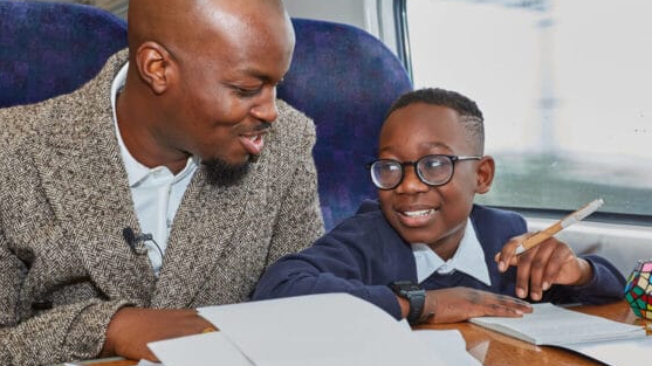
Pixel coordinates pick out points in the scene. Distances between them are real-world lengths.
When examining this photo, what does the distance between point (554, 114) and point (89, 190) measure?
132 centimetres

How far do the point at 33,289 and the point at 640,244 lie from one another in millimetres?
1259

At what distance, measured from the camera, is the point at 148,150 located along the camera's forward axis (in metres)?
1.46

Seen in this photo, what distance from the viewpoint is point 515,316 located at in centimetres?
125

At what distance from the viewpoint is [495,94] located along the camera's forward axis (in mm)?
2350

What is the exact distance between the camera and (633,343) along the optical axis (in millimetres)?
1047

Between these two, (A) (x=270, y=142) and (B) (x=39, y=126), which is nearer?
(B) (x=39, y=126)

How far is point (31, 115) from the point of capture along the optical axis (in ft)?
4.52

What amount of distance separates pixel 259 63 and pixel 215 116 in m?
0.12

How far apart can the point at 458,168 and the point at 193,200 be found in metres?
0.53

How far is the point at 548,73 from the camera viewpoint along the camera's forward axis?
7.06ft

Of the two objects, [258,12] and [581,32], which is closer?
[258,12]

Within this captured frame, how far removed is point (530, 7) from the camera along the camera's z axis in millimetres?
2198

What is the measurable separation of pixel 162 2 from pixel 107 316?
1.89 feet

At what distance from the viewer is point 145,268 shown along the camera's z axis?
4.46 feet

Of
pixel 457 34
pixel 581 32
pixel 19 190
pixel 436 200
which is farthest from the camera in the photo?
pixel 457 34

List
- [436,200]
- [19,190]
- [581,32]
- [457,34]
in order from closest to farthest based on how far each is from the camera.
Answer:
1. [19,190]
2. [436,200]
3. [581,32]
4. [457,34]

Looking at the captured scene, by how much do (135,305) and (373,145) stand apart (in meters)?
0.99

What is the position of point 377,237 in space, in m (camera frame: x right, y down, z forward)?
(0.10, 0.11, 1.55)

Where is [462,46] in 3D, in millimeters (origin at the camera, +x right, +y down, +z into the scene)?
(434, -433, 2479)

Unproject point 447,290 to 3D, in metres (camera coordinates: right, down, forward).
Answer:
(0.20, 0.18, 1.30)

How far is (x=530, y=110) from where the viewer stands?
87.3 inches

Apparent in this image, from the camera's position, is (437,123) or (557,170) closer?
(437,123)
